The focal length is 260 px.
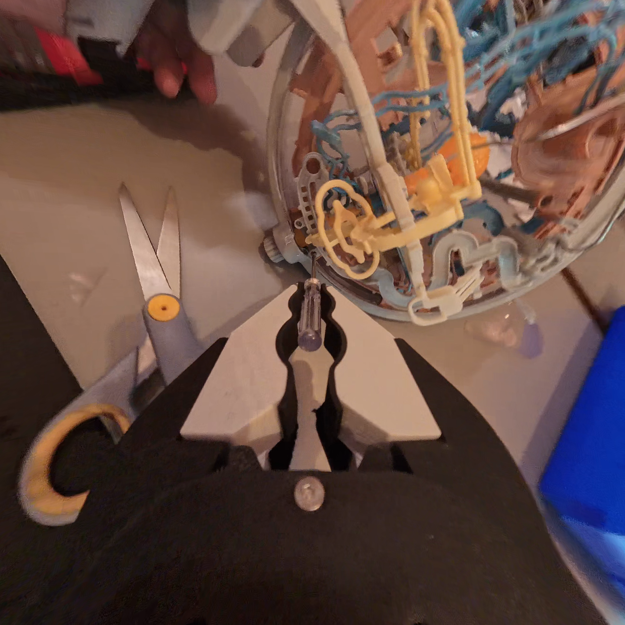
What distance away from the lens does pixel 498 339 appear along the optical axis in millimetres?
257

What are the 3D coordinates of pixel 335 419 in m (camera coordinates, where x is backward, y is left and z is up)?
(-0.074, -0.007, -0.030)

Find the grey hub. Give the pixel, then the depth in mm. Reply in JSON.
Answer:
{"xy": [280, 243], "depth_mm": 178}

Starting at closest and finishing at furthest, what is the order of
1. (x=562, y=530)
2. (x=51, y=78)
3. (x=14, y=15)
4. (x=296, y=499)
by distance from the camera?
(x=296, y=499)
(x=14, y=15)
(x=51, y=78)
(x=562, y=530)

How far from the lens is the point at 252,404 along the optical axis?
0.07 metres

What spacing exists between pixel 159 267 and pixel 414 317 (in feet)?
0.54

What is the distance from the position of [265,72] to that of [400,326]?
0.27m

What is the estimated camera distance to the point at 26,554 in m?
0.11

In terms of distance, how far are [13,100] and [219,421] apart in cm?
25.7

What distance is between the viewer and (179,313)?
0.16 metres

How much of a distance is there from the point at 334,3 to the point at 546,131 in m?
0.12

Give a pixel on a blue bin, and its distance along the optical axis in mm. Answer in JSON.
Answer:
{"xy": [585, 423], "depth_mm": 243}

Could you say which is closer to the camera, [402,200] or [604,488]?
[402,200]

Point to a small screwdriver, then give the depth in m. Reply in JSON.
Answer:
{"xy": [309, 314], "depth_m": 0.118}

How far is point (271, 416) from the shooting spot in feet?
0.22

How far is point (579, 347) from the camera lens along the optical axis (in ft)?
0.95

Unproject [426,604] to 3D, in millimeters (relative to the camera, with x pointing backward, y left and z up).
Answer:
(-38, -16, -42)

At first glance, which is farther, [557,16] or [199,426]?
[557,16]

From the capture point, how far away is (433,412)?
0.07 meters

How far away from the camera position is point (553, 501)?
21.7 centimetres
